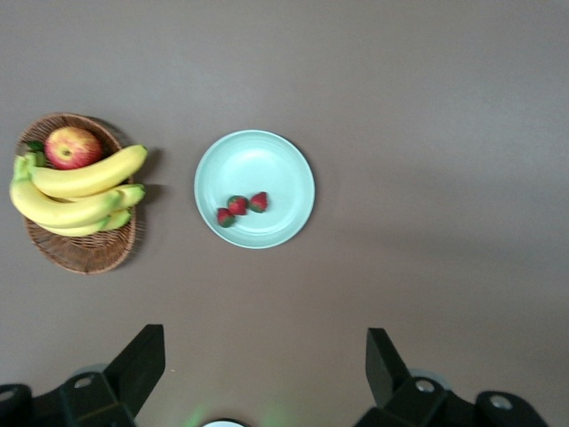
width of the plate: 8.0 in
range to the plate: 22.9 in
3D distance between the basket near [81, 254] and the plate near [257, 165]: 14.5 in
